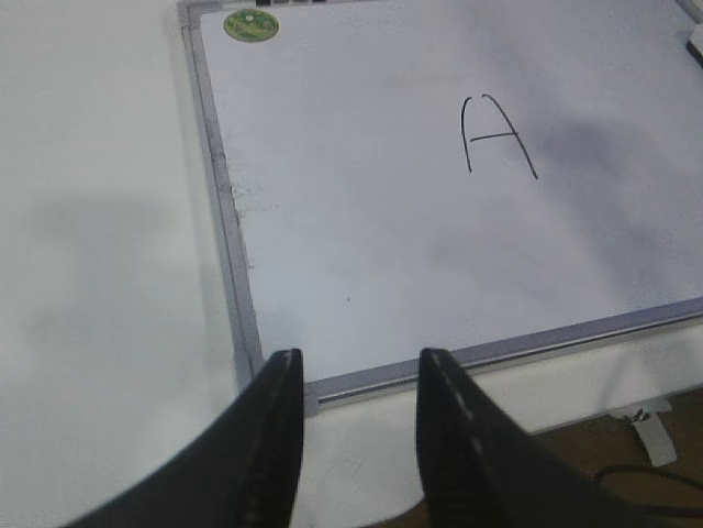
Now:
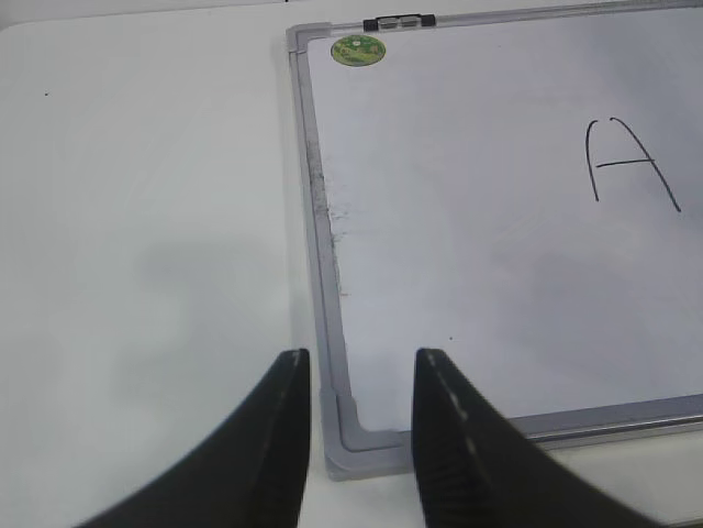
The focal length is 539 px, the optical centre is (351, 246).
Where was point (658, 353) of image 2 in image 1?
[517, 300]
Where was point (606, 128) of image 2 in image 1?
[479, 104]
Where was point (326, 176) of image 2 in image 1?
[228, 155]
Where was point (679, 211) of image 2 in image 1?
[537, 179]
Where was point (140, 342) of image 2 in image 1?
[51, 324]
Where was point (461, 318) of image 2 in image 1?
[357, 281]
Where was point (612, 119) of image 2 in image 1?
[484, 96]
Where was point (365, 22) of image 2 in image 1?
out of view
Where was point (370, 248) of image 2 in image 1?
[273, 222]
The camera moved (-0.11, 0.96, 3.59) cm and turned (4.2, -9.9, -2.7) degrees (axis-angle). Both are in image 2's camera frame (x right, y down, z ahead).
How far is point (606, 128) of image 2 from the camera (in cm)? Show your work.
In image 1: (479, 104)
Lens distortion: small
Without the rotation = (479, 104) rotated by (-4.2, 9.9, 2.7) degrees = (586, 147)
Shift in x = 586 − 606 = -20 px
Pixels from centre = 586 − 351 = 235 px
Depth = (focal length × move right − pixels from centre × move ahead) ÷ shift = (539 × (-0.11) − 235 × 3.59) ÷ (-20) = (-59.29 − 843.65) ÷ (-20) = -902.94 ÷ (-20) = 45.1 cm
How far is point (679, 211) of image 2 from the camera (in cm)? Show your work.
In image 1: (537, 179)
Lens distortion: small
Without the rotation = (537, 179) rotated by (-4.2, 9.9, 2.7) degrees = (650, 227)
Shift in x = 650 − 679 = -29 px
Pixels from centre = 650 − 351 = 299 px
Depth = (focal length × move right − pixels from centre × move ahead) ÷ shift = (539 × (-0.11) − 299 × 3.59) ÷ (-29) = (-59.29 − 1073.41) ÷ (-29) = -1132.7 ÷ (-29) = 39.1 cm
